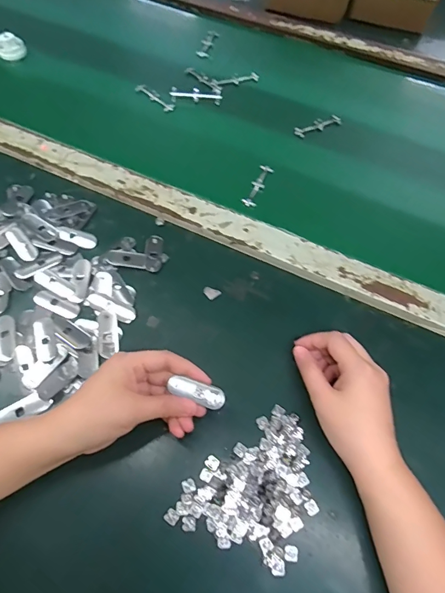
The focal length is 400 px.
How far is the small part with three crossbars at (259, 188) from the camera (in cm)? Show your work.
Edge pixels: (268, 166), (246, 206)
Physical size ~ 6.0 cm
Apparent size = sqrt((268 - 246)**2 + (206 - 166)**2) = 46 px
Distance = focal length * physical size / apparent size = 400 * 6.0 / 46 = 52.2 cm
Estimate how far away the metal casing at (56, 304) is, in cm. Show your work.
Edge pixels: (34, 295), (78, 314)
Physical size ~ 5.0 cm
Apparent size = sqrt((78 - 34)**2 + (314 - 295)**2) = 48 px
Distance = focal length * physical size / apparent size = 400 * 5.0 / 48 = 41.7 cm
